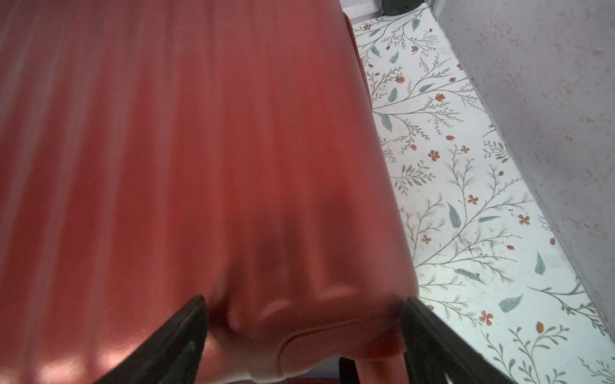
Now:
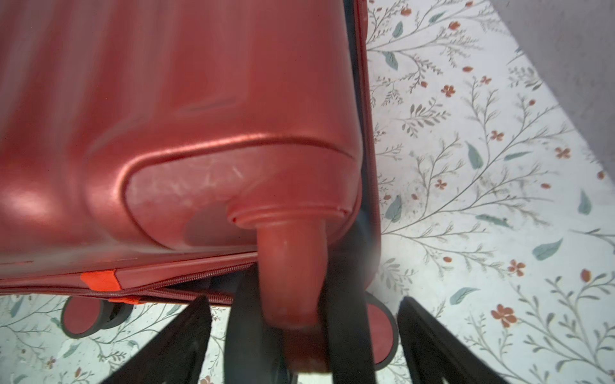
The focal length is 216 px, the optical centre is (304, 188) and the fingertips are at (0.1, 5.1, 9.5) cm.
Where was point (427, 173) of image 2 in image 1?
[415, 228]
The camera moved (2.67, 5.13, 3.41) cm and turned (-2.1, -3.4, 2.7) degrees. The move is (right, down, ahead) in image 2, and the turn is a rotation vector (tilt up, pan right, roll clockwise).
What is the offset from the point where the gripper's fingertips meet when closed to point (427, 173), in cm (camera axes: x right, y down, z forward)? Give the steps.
In image 1: (415, 228)
Lens distortion: small, but non-square pixels can throw off triangulation
Depth ≈ 26.5 cm
Right of the camera = (x − centre x) × depth / focal length = (427 − 304) × 26.5 / 216 = 15.1 cm
Down from the camera = (y − centre y) × depth / focal length = (173 − 188) × 26.5 / 216 = -1.8 cm
Offset = (right, down, depth) − fingertips = (15.1, -1.8, 26.5) − (0.1, 5.1, 9.5) = (15.0, -6.9, 17.0) cm
Between the fingers? no
